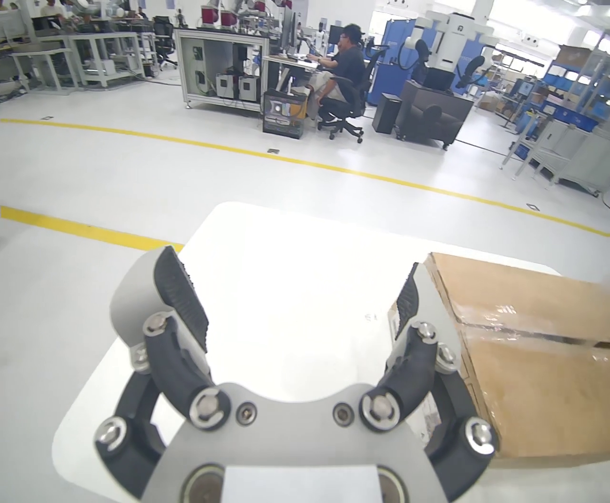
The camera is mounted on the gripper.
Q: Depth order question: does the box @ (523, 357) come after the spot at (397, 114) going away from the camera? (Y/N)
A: N
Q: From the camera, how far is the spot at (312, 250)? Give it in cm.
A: ~54.3 centimetres
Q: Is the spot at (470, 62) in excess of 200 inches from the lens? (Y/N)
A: N
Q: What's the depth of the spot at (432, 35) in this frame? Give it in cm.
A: ~278.9 centimetres
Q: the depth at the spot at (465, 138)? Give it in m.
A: ~3.705 metres
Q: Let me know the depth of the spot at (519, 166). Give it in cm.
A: ~315.7 centimetres
